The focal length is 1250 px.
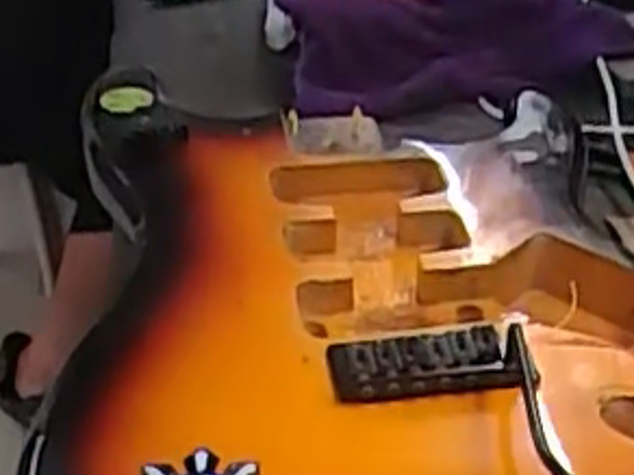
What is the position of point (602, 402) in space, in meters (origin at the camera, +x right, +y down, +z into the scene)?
(0.115, 0.066, 0.491)

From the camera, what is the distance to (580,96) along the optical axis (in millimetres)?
867

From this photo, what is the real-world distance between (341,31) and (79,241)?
0.782m

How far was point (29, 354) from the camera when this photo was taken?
1.645 meters

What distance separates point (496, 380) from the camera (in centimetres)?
50.2

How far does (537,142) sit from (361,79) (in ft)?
0.451

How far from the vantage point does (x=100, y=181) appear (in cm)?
67.0

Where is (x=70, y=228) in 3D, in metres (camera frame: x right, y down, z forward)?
(-0.290, -0.008, 1.544)

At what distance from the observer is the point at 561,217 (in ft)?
2.048

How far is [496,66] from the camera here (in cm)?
85.2

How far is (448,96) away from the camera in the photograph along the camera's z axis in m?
0.849

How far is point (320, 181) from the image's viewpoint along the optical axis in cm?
67.3

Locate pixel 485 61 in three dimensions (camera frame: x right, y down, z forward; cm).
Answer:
(11.4, -11.9, 85.1)

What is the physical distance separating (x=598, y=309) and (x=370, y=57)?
30.3cm

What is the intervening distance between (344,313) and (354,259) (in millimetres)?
43

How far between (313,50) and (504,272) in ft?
1.054

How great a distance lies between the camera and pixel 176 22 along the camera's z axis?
36.92 inches

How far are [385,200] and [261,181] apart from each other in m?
0.068
